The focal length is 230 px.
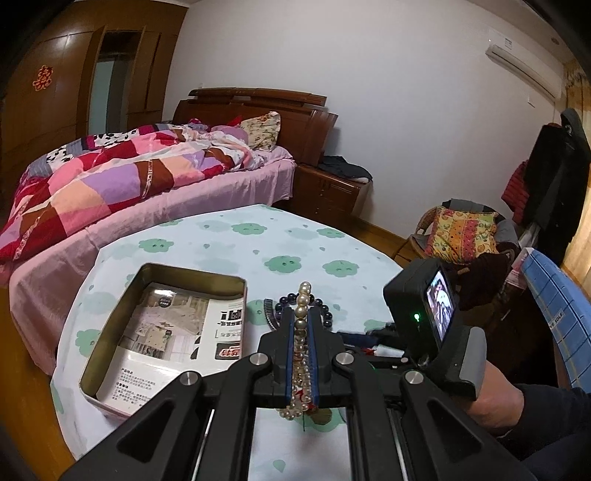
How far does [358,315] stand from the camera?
1.080 ft

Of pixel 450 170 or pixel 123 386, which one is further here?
pixel 450 170

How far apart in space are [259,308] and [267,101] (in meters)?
2.053

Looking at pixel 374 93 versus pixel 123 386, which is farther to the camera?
pixel 374 93

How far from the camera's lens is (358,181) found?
1.616 metres

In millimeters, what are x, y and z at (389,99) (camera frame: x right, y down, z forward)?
(742, -1262, 1423)

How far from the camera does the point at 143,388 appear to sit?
16.0 centimetres

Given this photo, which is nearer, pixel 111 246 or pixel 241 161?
pixel 111 246

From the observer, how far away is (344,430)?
0.181 metres

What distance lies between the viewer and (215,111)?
1908 mm

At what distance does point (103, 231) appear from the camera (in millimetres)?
580

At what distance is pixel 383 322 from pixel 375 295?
6.0 cm

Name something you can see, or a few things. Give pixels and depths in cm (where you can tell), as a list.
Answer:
- open tin (110,326): 17.1 cm
- pearl necklace (302,315)

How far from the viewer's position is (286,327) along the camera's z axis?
0.104m

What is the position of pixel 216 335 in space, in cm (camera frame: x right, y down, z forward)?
(-9.8, 9.6, 24.9)

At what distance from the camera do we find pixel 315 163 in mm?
1710

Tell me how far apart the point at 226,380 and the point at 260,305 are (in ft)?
0.817

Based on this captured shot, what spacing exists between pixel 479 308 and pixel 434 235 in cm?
47.8
